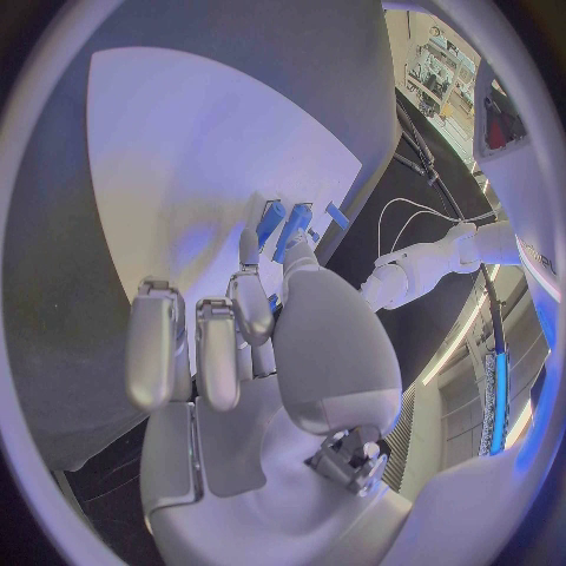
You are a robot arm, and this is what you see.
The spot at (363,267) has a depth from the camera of 69.1 centimetres.
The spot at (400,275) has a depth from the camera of 29.6 centimetres.
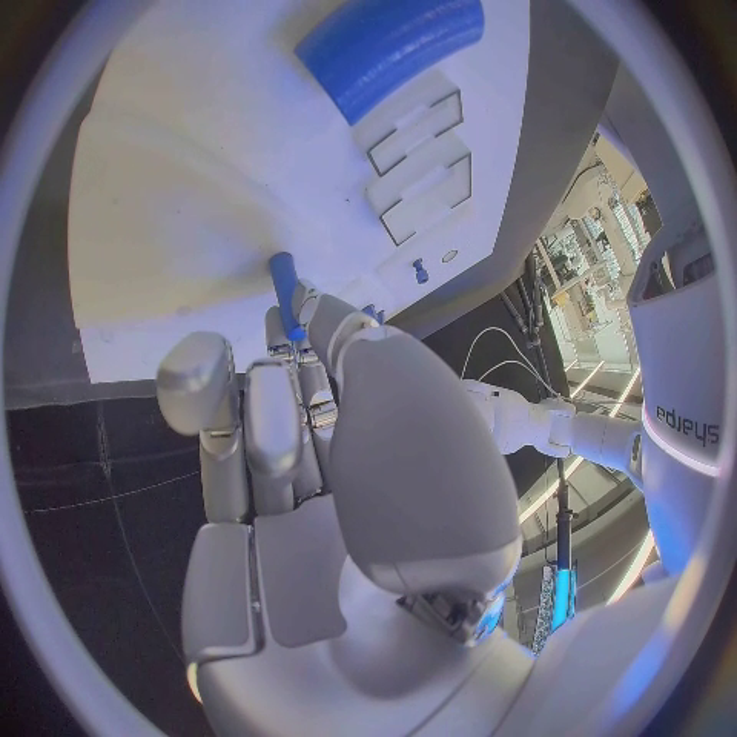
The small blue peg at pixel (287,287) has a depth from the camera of 11.7 centimetres.
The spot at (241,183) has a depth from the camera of 7.7 centimetres.
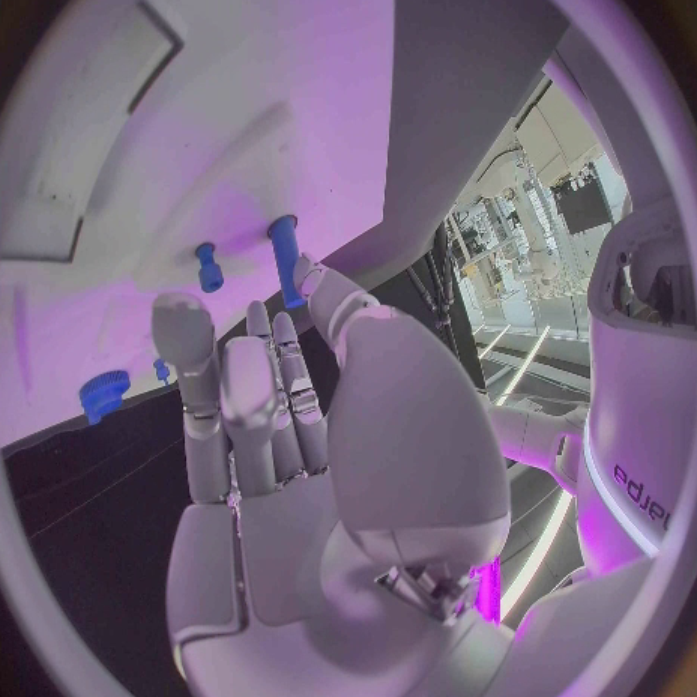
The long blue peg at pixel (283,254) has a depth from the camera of 11.1 centimetres.
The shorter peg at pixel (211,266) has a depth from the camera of 9.0 centimetres.
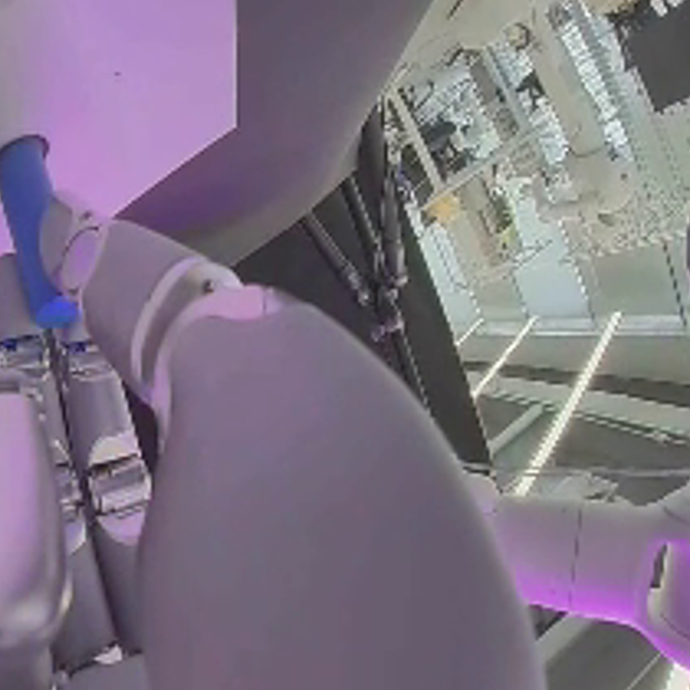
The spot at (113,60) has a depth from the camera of 11.1 centimetres.
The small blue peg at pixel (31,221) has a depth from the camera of 9.7 centimetres.
